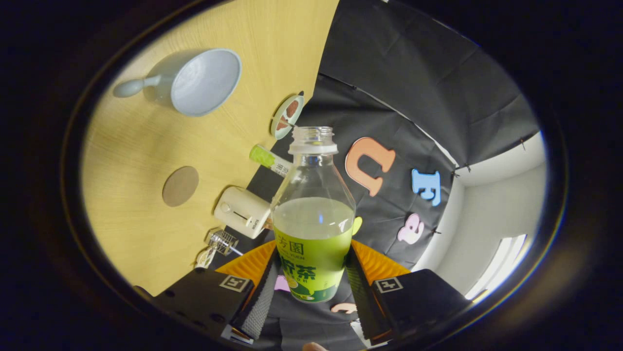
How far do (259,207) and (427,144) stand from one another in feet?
3.750

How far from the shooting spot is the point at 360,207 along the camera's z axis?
0.803m

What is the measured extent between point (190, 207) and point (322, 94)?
86.7 centimetres

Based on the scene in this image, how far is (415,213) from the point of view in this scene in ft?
2.865

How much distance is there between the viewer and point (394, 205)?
84.3cm

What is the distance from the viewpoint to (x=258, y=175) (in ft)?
2.467

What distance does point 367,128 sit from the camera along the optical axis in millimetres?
794

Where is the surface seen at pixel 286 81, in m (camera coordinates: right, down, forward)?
(-0.105, -0.399, 0.450)

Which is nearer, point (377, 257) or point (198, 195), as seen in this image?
point (377, 257)

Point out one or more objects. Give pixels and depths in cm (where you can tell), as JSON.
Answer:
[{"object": "table", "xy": [141, 161]}, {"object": "uncapped bottle", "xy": [312, 219], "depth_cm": 9.3}, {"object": "cup", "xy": [207, 82]}]

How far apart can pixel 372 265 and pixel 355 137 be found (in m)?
0.779

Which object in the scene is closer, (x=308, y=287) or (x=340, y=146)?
(x=308, y=287)

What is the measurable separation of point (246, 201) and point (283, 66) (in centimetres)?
55.4

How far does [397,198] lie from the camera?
848 mm

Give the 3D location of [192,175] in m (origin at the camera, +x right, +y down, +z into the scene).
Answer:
(-0.330, -0.009, 0.322)

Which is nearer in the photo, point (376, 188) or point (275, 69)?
point (275, 69)

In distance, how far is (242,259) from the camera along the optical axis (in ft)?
0.320

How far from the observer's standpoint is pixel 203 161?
0.345 m
